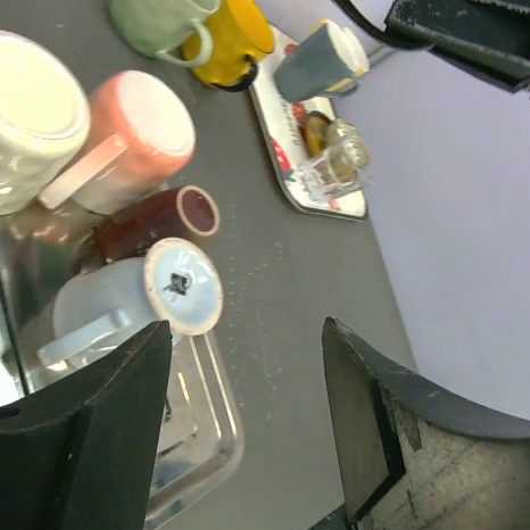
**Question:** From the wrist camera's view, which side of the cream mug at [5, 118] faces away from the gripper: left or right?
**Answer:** left

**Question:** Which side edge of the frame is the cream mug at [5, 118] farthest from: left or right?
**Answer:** right

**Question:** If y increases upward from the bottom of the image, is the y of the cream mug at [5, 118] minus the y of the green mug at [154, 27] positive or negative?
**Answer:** negative

